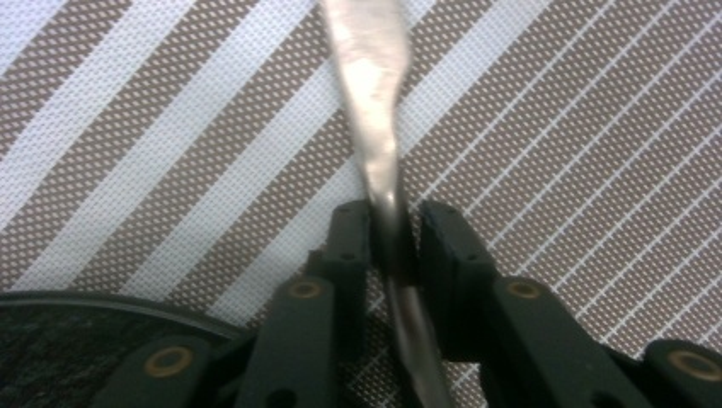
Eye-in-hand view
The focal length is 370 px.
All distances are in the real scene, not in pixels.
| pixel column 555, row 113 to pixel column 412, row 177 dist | 4.5 centimetres |
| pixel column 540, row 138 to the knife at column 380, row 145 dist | 5.3 centimetres |
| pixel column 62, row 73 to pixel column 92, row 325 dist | 6.5 centimetres |
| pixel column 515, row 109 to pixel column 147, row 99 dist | 10.1 centimetres |
